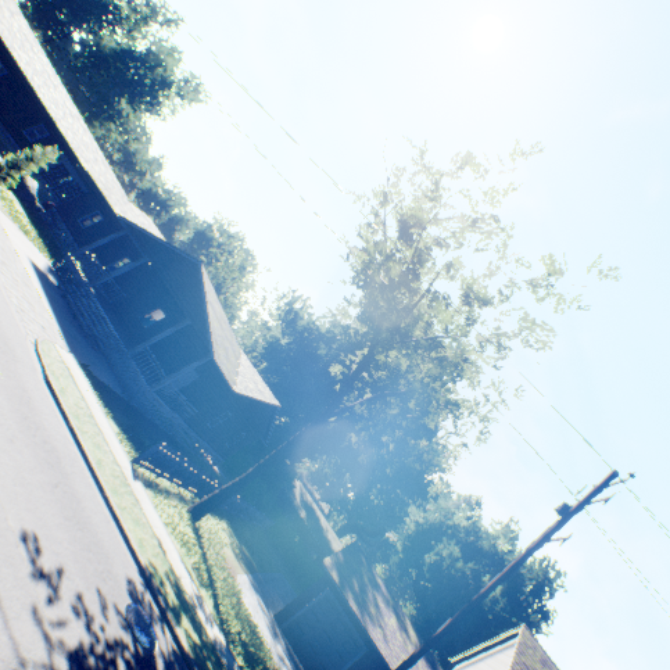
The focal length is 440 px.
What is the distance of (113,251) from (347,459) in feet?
116

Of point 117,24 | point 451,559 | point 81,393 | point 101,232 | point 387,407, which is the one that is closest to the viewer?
point 81,393

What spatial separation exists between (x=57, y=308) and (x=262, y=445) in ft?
111

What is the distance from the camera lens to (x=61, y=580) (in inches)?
308

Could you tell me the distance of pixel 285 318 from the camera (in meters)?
50.2

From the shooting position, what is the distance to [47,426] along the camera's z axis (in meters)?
11.6

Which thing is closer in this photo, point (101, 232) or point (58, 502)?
point (58, 502)

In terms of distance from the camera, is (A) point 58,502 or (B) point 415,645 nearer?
(A) point 58,502

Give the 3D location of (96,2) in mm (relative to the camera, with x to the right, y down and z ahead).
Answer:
(-38278, -53597, 79572)

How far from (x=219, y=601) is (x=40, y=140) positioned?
132 ft

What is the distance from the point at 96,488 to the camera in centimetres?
1183

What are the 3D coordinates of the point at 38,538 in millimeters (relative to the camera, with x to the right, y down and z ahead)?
(-5221, 3643, 8005)

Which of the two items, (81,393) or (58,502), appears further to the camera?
(81,393)

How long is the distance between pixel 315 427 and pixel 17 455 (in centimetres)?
1324

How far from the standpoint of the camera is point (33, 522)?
823cm

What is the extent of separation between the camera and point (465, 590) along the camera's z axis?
4794cm

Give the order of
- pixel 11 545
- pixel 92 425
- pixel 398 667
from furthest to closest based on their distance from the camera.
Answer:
pixel 92 425 > pixel 398 667 > pixel 11 545

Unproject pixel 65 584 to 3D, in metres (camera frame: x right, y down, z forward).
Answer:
(-4.70, 4.41, 7.84)

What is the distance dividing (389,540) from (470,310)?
59.1 metres

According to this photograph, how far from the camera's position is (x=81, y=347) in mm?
20232

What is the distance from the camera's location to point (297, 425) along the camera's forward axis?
50814 mm

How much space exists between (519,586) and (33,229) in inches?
2408

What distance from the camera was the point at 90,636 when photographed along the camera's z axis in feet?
24.7
